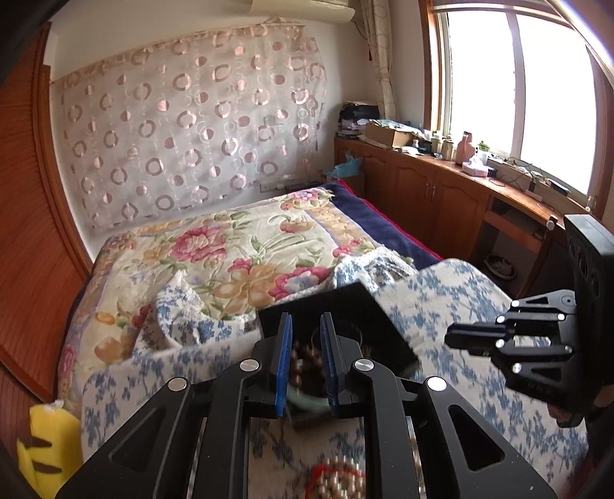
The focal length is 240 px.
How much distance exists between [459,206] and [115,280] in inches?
69.34

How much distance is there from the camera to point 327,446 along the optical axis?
0.17m

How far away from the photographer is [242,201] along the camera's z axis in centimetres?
198.9

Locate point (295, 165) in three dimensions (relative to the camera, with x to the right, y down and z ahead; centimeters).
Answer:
(-10.0, -85.5, 199.4)

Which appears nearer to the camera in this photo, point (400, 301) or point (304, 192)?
point (400, 301)

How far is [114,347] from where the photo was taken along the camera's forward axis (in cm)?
48.9

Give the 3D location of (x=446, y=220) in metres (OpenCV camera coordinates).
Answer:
(0.864, -0.251, 1.261)

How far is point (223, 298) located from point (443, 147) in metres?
1.69

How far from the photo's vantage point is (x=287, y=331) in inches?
4.31

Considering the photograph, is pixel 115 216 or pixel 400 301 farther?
pixel 115 216

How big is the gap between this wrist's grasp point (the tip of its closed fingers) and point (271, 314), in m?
0.13

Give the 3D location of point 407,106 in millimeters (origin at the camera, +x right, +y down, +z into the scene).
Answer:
(861, -1322, 1574)

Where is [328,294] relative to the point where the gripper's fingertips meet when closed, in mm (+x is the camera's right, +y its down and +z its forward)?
(25, 2, 135)

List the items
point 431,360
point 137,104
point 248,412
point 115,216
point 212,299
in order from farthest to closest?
1. point 115,216
2. point 137,104
3. point 212,299
4. point 431,360
5. point 248,412

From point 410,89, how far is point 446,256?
1.41 m

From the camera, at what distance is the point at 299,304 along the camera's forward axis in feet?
0.84

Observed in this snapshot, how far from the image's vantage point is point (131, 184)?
143.7cm

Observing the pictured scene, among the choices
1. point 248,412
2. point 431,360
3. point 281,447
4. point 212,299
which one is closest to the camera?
point 248,412

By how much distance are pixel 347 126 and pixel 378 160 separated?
546mm

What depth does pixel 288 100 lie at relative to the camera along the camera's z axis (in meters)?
1.63

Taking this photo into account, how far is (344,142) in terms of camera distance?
75.79 inches

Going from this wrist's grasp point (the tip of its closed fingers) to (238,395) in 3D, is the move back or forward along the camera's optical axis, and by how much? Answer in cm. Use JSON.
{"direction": "back", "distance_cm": 6.6}

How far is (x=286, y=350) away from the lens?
0.312 feet

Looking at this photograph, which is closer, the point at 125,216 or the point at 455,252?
the point at 455,252

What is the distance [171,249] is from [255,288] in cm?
53.8

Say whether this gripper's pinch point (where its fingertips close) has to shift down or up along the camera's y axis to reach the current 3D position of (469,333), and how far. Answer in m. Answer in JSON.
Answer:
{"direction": "down", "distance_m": 0.022}

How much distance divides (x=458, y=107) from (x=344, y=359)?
209.6 cm
